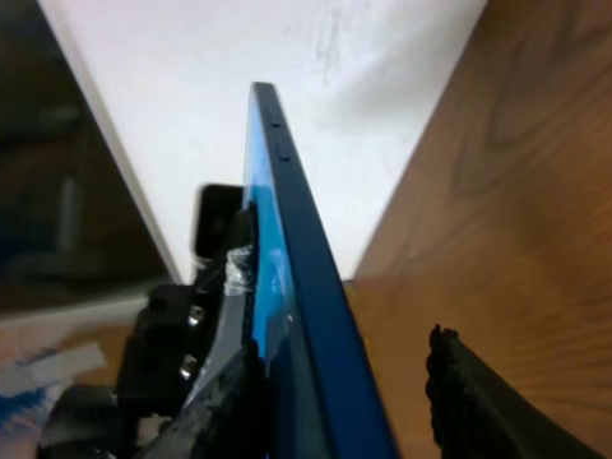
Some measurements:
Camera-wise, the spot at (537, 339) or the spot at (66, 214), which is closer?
The spot at (537, 339).
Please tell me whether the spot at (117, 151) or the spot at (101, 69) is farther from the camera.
The spot at (117, 151).
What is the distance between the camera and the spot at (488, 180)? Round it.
Around 16 inches.
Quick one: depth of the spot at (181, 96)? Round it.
Around 15 inches.
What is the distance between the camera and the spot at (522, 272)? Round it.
Around 15 inches.
